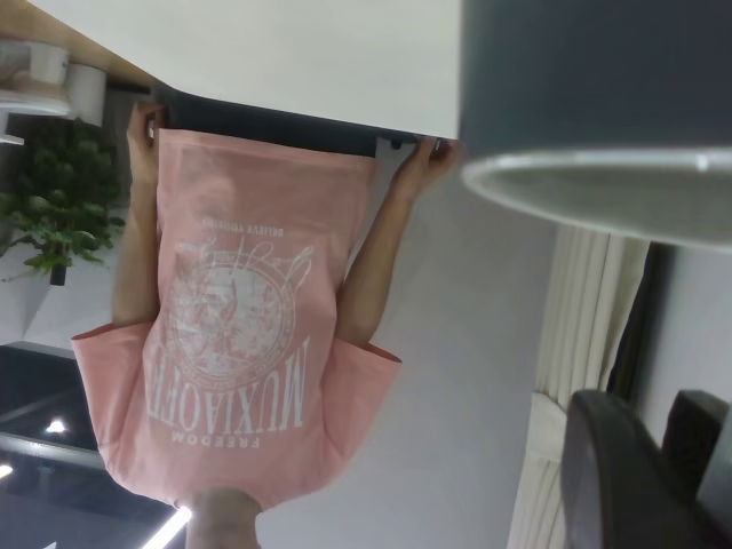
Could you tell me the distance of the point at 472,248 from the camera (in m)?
1.344

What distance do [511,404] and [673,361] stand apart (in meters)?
0.495

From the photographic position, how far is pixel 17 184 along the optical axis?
4.142 meters

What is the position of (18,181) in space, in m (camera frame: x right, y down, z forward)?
(-2.079, -0.595, 4.148)

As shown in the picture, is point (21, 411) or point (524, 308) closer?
point (524, 308)

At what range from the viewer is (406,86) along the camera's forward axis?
473mm

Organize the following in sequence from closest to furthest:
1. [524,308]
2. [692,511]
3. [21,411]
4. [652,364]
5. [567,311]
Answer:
[692,511], [652,364], [567,311], [524,308], [21,411]

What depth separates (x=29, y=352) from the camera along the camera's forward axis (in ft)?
12.783

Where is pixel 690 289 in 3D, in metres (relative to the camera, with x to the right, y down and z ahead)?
(0.396, 0.009, 0.885)

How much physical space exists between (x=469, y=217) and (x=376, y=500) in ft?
1.934

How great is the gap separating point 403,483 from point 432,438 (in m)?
0.109

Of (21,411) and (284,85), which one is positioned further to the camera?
(21,411)

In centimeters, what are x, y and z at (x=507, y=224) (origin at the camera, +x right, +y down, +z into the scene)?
(25.5, -11.1, 133.7)

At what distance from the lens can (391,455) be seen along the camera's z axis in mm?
1388

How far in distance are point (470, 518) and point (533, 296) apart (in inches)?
18.12

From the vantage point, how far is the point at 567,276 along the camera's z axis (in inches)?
44.48

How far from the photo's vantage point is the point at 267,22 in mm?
376

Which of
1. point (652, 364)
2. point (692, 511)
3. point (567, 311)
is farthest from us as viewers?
point (567, 311)

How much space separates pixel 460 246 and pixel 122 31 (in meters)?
0.959

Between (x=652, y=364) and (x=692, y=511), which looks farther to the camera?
(x=652, y=364)

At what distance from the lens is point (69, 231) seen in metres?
4.076

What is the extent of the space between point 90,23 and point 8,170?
4243mm

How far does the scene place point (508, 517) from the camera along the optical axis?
4.602 ft
